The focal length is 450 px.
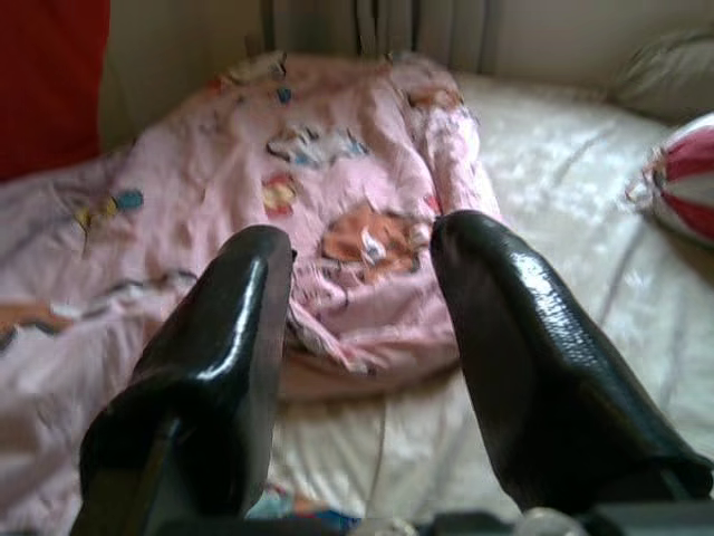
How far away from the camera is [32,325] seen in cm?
43.6

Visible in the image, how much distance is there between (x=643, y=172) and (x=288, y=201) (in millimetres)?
638

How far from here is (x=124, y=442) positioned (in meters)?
0.061

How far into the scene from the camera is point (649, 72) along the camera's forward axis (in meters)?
1.071

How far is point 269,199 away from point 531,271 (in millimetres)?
681

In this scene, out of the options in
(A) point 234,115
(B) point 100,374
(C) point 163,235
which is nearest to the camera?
(B) point 100,374

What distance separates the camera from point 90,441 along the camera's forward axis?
0.061m

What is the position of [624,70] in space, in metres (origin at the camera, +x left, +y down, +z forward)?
(-0.700, -0.498, 1.134)

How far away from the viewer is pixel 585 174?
85.6 centimetres

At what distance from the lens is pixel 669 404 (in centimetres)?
48.3

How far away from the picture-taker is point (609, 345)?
6.3 cm

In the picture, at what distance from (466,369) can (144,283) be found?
22.13 inches

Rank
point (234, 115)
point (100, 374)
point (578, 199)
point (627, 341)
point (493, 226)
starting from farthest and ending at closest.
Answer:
point (234, 115) → point (578, 199) → point (627, 341) → point (100, 374) → point (493, 226)

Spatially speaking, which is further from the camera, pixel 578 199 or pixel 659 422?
pixel 578 199

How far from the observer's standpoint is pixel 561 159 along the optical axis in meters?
0.904

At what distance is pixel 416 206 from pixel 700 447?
453 mm

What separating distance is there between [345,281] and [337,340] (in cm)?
8.6

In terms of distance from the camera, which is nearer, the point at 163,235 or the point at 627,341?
the point at 627,341

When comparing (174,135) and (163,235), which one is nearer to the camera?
(163,235)

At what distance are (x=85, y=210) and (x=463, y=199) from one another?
573 millimetres

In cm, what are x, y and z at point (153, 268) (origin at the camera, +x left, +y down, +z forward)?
(26.2, 0.5, 59.1)

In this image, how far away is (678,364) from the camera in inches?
20.71

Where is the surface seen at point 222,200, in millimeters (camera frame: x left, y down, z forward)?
(207, -103, 716)
